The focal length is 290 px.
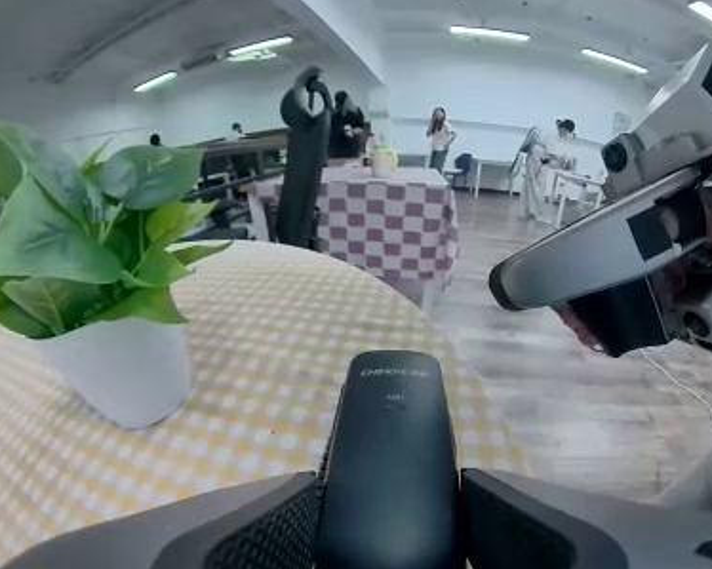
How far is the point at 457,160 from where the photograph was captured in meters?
5.48

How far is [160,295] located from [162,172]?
9.2cm

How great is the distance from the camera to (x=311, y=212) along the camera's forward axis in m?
0.89

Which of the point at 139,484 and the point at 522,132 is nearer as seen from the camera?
the point at 139,484

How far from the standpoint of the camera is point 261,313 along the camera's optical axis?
0.31 meters

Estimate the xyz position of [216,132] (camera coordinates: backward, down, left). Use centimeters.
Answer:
(-546.2, -314.2, 285.5)

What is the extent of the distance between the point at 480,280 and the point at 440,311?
57.4cm

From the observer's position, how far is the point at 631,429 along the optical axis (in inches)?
31.35

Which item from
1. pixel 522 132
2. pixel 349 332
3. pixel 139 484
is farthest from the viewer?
pixel 522 132

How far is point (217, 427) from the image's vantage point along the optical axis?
178mm

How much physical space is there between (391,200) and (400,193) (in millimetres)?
55

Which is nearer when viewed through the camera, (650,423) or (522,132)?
(650,423)

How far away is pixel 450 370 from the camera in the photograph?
0.22m

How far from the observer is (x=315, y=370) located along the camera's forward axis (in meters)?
0.23

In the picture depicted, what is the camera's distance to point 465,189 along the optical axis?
557.6 cm

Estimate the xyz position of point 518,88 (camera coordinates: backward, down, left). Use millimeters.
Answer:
(-4552, -3856, -2934)

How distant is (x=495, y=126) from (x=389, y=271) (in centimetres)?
529.7

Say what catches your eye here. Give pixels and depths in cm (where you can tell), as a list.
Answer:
- white pot (128, 372): 15.1 cm
- handset (391, 562)
